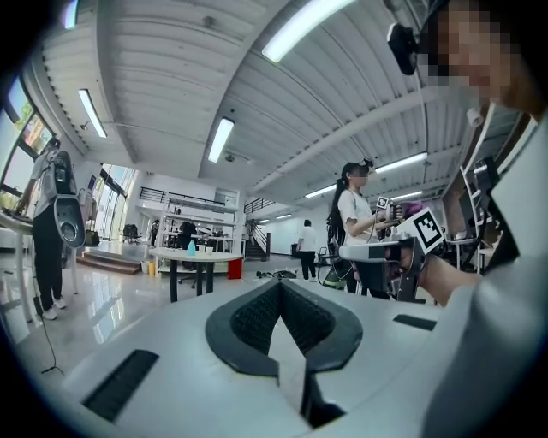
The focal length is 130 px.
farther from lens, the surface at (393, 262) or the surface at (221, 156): the surface at (221, 156)
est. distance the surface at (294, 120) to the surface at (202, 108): 154 centimeters
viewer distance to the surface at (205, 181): 368 centimeters
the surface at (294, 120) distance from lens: 189 centimeters
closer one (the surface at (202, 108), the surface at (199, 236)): the surface at (202, 108)
